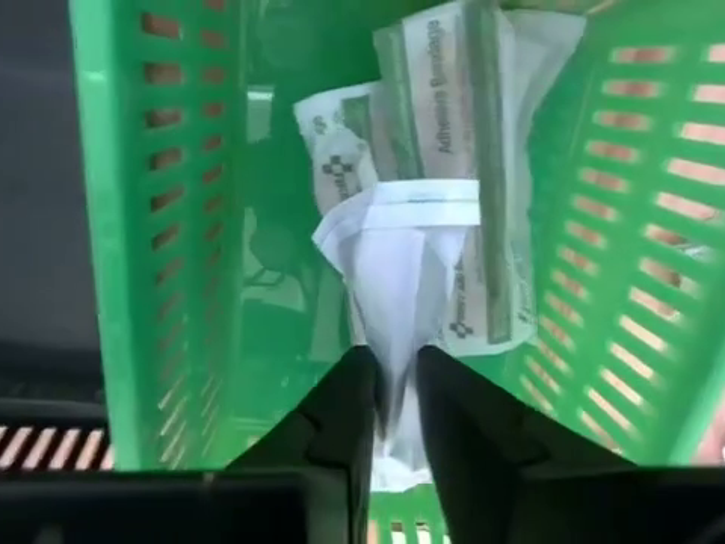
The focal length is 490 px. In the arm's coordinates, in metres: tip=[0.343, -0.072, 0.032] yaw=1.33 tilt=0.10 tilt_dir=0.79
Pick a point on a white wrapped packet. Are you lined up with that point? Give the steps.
White wrapped packet: at (390, 287)
Going straight down, the gripper lands at: (390, 362)
Offset right in the image: about -0.001 m
Offset up in the image: about 0.021 m
Image right, in the arm's axes = (cos(yaw), sin(yaw)) = (cos(1.33), sin(1.33)) = (0.238, 0.971)
Image up, in the arm's axes = (-sin(yaw), cos(yaw)) = (-0.971, 0.238)
Move = offset right * image right + offset up * image up = -0.001 * (0.238, 0.971) + 0.021 * (-0.971, 0.238) = (-0.021, 0.004) m
Goal = tip + move = (0.343, -0.072) + (-0.021, 0.004) = (0.322, -0.068) m
Length of the move = sqrt((-0.021)^2 + 0.004^2) = 0.021 m
Lined up (within 0.02 m)? 0.021 >= 0.02, so no
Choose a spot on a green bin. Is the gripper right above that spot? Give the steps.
Green bin: at (162, 227)
Going straight down, the gripper lands at: (390, 362)
Offset right in the image: about -0.043 m
Offset up in the image: about 0.035 m
Image right, in the arm's axes = (cos(yaw), sin(yaw)) = (cos(1.33), sin(1.33)) = (0.238, 0.971)
Image up, in the arm's axes = (-sin(yaw), cos(yaw)) = (-0.971, 0.238)
Move = offset right * image right + offset up * image up = -0.043 * (0.238, 0.971) + 0.035 * (-0.971, 0.238) = (-0.044, -0.033) m
Goal = tip + move = (0.343, -0.072) + (-0.044, -0.033) = (0.299, -0.105) m
Length of the move = sqrt((-0.044)^2 + (-0.033)^2) = 0.055 m
Lined up (within 0.02 m)? 0.055 >= 0.02, so no
